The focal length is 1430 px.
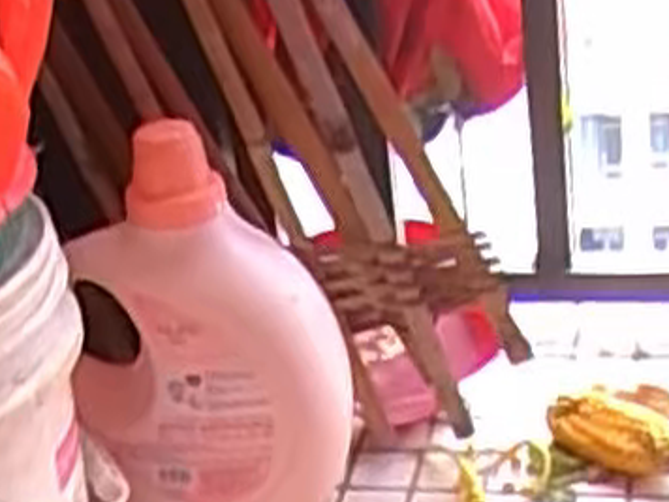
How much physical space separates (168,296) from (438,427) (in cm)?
25.3

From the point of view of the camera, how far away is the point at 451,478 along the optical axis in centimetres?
100.7

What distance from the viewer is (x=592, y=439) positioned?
0.99 metres

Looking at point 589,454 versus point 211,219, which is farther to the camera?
point 589,454

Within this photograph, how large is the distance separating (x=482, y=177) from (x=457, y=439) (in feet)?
0.63

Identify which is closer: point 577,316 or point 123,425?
point 123,425

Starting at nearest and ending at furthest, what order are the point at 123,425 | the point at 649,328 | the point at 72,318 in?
the point at 72,318
the point at 123,425
the point at 649,328

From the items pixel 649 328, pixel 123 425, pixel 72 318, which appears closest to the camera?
pixel 72 318

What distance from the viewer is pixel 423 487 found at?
1.01 metres

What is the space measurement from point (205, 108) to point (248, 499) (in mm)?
263

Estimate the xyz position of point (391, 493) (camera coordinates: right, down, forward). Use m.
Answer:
(0.040, 0.171, 1.015)

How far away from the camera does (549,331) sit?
1140 millimetres

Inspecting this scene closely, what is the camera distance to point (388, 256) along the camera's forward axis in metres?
0.99

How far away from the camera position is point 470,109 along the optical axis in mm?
978

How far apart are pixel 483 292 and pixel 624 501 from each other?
0.554 ft

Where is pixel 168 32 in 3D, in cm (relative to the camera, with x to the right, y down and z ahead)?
(-10.9, -14.3, 93.6)

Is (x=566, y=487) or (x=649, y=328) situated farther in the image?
(x=649, y=328)

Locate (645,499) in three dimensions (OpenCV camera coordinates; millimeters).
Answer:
(206, 165, 956)

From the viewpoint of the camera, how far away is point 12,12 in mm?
675

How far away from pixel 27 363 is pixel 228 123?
0.27 metres

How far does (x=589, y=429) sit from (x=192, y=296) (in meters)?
0.30

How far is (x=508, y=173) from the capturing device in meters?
1.03

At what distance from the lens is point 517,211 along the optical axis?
3.531ft
